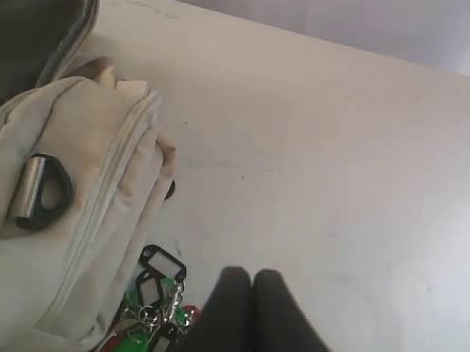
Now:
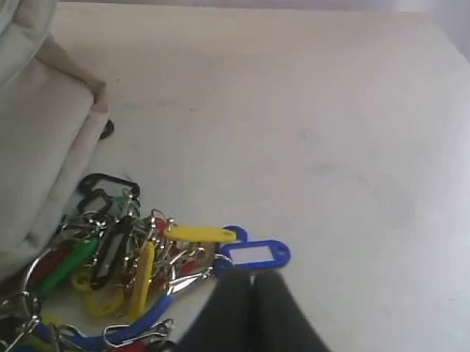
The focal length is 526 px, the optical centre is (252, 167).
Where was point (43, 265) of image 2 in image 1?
[104, 350]
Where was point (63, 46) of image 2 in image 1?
[142, 62]
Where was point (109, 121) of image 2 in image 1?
[172, 182]
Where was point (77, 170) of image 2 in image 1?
[141, 243]
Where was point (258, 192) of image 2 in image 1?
hidden
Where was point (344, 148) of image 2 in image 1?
[364, 256]
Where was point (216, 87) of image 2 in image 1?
[270, 151]
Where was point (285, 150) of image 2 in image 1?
[314, 248]
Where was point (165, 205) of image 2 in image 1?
[204, 292]
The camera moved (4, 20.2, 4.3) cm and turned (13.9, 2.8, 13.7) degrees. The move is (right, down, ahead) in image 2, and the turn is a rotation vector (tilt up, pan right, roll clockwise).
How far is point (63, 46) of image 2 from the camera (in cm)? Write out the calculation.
In image 1: (142, 62)
Lens distortion: small
Without the rotation = (142, 62) rotated by (-13.9, -2.8, -13.7) degrees = (110, 221)
Disparity in y = 221 - 46 = 175 px
Pixels from centre = 221 - 167 = 54 px
Depth = (focal length * move down - pixels from centre * move ahead) / disparity = (526 * 20.2 - 54 * 4.3) / 175 = (10625.2 - 232.2) / 175 = 10393 / 175 = 59.4 cm
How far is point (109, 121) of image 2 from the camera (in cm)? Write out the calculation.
In image 1: (172, 182)
Lens distortion: small
Without the rotation = (172, 182) rotated by (-13.9, -2.8, -13.7) degrees = (164, 336)
Disparity in y = 336 - 121 = 215 px
Pixels from centre = 336 - 167 = 169 px
Depth = (focal length * move down - pixels from centre * move ahead) / disparity = (526 * 20.2 - 169 * 4.3) / 215 = (10625.2 - 726.7) / 215 = 9898.5 / 215 = 46.0 cm
